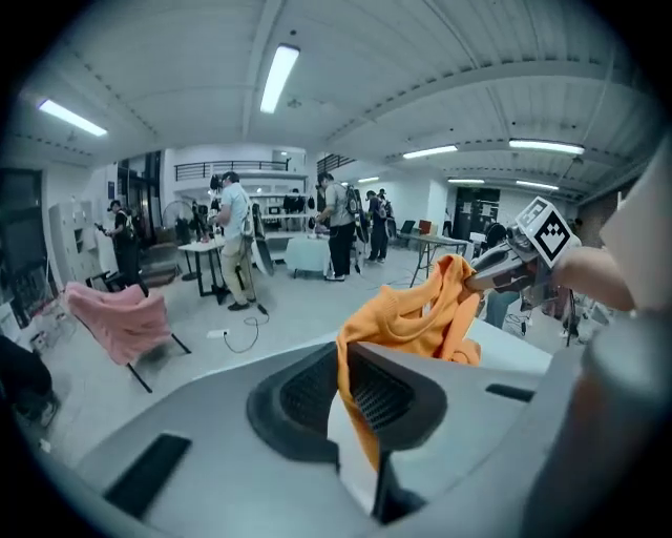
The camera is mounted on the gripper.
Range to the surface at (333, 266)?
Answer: 8.5 ft.
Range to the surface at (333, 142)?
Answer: 10.1 ft.
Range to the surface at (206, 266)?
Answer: 9.3 ft.
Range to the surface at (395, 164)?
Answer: 14.2 ft.
